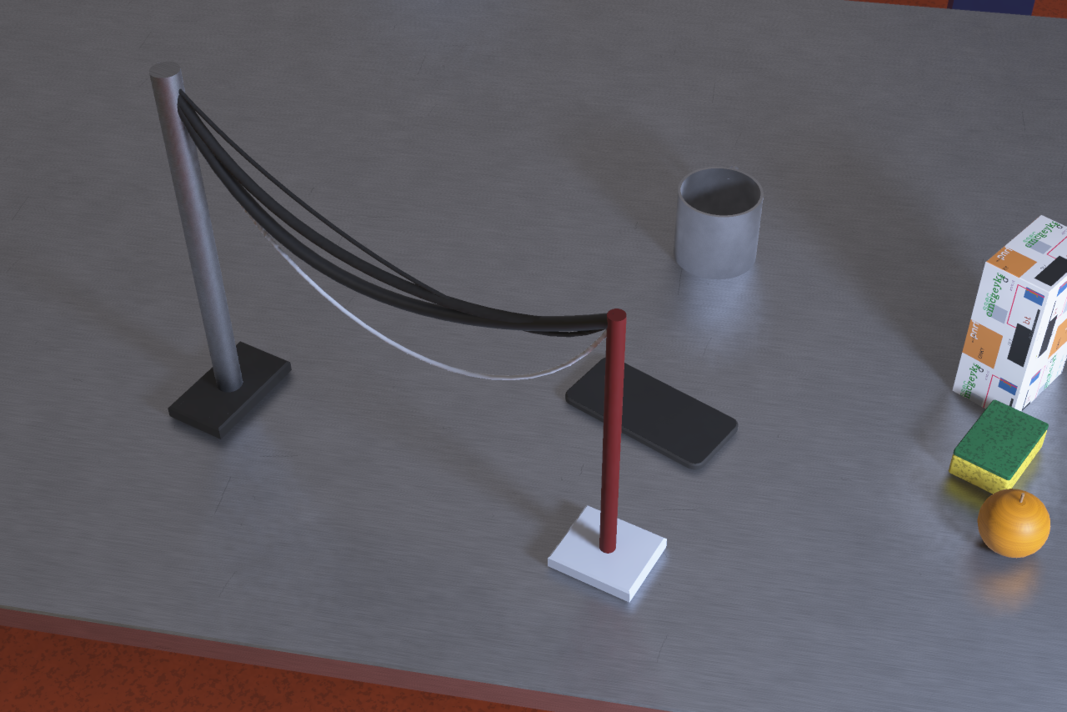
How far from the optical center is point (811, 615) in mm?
1242

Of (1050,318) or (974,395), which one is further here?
(974,395)

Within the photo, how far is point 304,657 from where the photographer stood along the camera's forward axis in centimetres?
122.1

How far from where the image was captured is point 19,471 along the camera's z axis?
4.508ft

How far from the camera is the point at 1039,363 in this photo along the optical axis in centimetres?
138.6

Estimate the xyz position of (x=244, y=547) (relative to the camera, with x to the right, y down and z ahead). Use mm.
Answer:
(-259, 172, 1303)

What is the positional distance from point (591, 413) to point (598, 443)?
37 millimetres

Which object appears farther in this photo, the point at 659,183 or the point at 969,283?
the point at 659,183

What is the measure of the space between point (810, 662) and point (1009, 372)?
368 mm

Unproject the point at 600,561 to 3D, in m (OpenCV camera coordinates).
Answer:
(0.059, 0.179, 1.268)

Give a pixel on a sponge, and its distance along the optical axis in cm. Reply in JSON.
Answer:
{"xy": [998, 448], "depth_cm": 134.2}

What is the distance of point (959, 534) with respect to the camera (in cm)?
130.7

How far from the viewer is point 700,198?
160.6 cm

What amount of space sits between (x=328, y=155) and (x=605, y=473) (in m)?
0.713

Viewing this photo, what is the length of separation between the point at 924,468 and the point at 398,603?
1.664ft

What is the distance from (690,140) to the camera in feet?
5.808

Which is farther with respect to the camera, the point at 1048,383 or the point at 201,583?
the point at 1048,383

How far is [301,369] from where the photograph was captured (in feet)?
4.838
